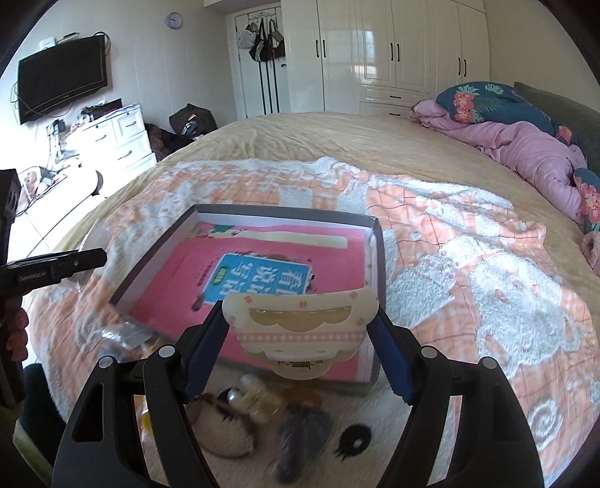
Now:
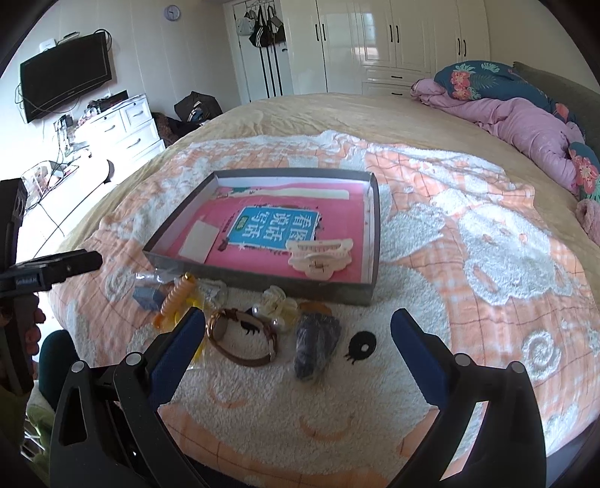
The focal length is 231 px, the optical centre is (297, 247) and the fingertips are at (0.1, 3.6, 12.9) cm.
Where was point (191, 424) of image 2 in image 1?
out of view
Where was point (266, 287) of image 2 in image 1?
[244, 371]
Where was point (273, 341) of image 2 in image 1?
[253, 436]
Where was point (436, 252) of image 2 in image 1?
[447, 322]
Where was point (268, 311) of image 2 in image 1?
[247, 405]
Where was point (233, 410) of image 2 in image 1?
out of view
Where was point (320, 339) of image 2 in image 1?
[307, 442]
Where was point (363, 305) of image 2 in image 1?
[359, 396]
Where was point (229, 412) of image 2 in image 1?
out of view
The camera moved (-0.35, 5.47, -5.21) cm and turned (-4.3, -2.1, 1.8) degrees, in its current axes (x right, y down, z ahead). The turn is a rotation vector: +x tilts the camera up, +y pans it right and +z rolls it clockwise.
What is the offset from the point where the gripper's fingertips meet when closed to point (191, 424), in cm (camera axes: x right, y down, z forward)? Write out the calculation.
Same point in image 1: out of view, so can't triangulate
Depth ≈ 15.0 cm
Right of the camera ≈ -10.0 cm
Down from the camera ≈ 16.6 cm
Offset = (right, down, depth) − fingertips = (-10.0, 16.6, 15.0) − (0.1, 3.6, 12.9) = (-10.1, 13.0, 2.1) cm
Between the fingers? no
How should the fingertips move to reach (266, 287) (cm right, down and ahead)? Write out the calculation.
Same point in image 1: (244, 371)
Lens distortion: too large to triangulate
Depth ≈ 24.5 cm
Right of the camera ≈ -3.4 cm
Down from the camera ≈ 4.4 cm
Offset = (right, down, depth) − fingertips = (-3.4, 4.4, 24.5) − (0.1, 3.6, 12.9) = (-3.5, 0.8, 11.6) cm
Between the fingers? no
